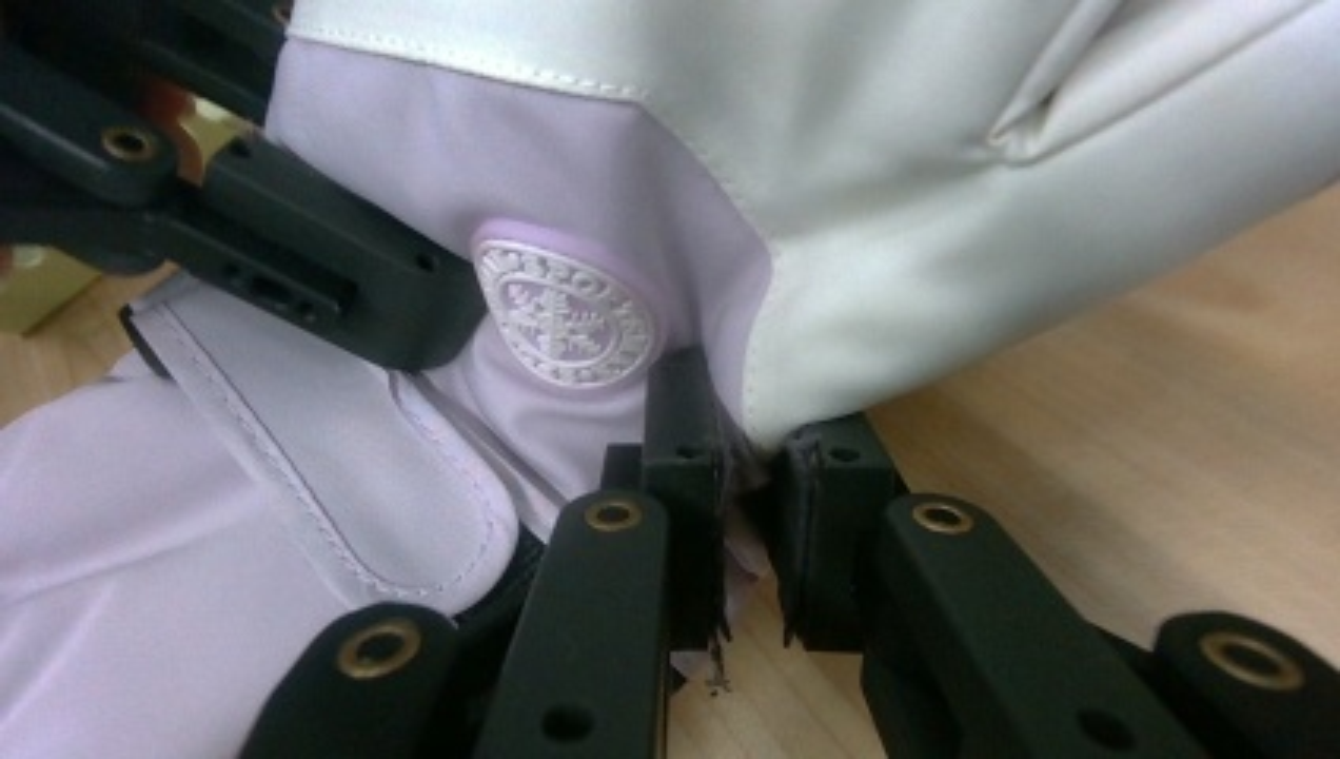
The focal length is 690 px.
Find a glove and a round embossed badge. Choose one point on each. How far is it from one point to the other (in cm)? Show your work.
Glove: pixel (826, 191), depth: about 7.4 cm
Round embossed badge: pixel (573, 324), depth: about 8.3 cm
Difference in the image plane: about 3.2 cm
Depth difference = 8.3 - 7.4 = 0.9 cm
Total distance = sqrt(difference in the image plane^2 + depth difference^2) = sqrt(3.2^2 + 0.9^2) = 3.3 cm
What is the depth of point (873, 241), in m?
0.08
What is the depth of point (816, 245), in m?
0.08
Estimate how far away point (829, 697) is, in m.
0.13
